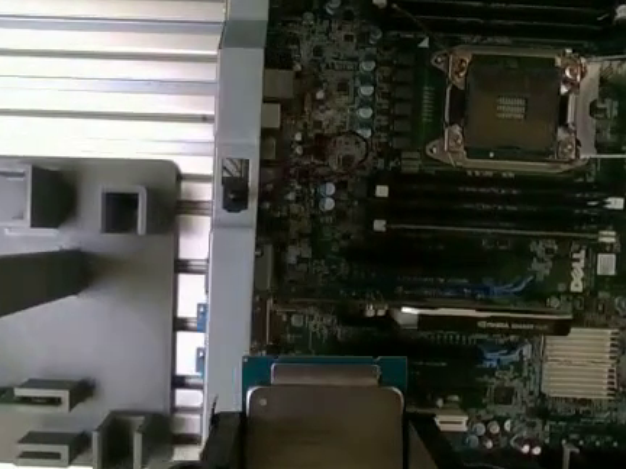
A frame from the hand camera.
| less depth (the small square silver-topped cpu at pixel [322, 461] vs the surface at [457, 429]) | The small square silver-topped cpu at pixel [322, 461] |
| lens-to-surface at [532, 100] distance | 36.8 cm |
| Euclidean the surface at [457, 429]–the small square silver-topped cpu at pixel [322, 461] | 22.7 cm |
